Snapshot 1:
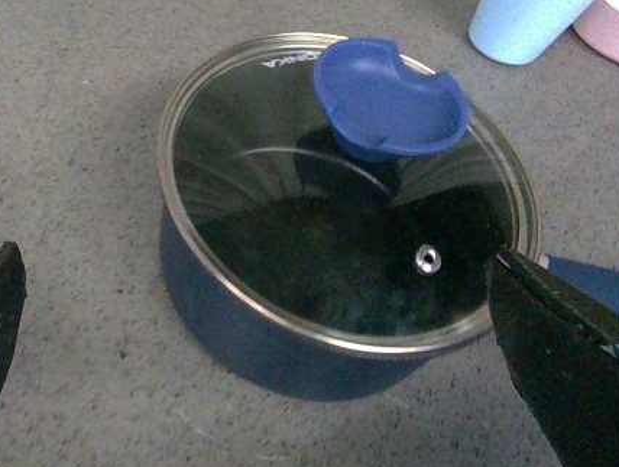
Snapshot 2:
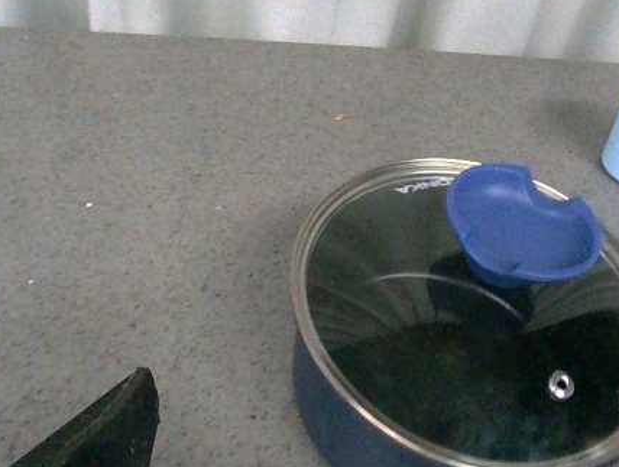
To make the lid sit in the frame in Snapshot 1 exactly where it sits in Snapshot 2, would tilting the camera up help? yes
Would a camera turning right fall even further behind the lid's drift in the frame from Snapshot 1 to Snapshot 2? no
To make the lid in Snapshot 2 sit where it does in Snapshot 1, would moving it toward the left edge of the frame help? yes
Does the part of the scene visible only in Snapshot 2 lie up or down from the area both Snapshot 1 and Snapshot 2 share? up
